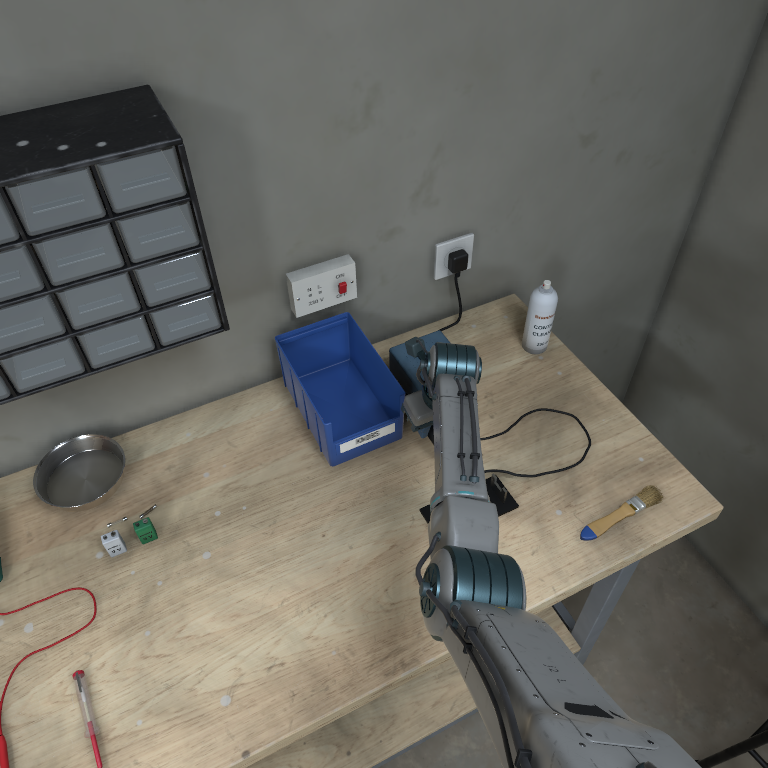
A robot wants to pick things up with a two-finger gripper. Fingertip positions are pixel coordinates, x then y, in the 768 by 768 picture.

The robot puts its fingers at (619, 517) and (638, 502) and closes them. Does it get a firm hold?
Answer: No

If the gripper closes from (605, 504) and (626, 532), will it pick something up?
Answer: Yes

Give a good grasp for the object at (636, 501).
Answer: [[612, 505], [629, 525]]

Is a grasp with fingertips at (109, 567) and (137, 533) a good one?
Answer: No

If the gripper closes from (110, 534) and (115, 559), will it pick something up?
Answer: Yes

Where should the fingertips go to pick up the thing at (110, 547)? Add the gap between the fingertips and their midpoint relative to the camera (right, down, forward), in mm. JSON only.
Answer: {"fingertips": [[99, 562], [127, 528]], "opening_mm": 66, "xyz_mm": [-428, 256, 1079]}

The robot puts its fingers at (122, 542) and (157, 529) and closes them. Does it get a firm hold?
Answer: No

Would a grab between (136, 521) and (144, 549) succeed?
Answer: Yes

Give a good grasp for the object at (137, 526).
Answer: [[134, 539], [159, 527]]

